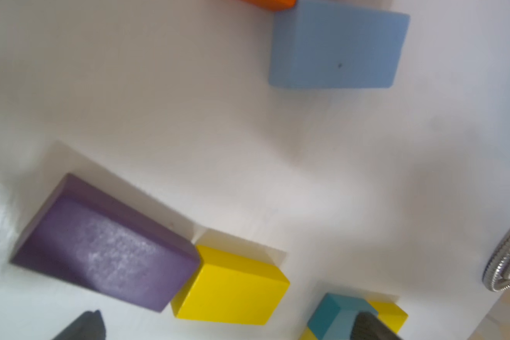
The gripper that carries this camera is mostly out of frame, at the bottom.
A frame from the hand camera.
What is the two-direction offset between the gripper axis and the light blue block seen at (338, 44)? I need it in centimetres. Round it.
Shift 4 centimetres to the right and 9 centimetres up.
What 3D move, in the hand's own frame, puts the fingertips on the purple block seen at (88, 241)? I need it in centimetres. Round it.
In the end effector's own frame, reaching the purple block seen at (88, 241) takes a move of 5 centimetres to the left, 3 centimetres up and 1 centimetre forward.
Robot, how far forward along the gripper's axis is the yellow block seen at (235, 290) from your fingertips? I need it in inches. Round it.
Approx. 1 inch.
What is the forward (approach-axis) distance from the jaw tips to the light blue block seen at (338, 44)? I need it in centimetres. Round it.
About 5 centimetres.
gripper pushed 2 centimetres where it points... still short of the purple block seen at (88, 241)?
no
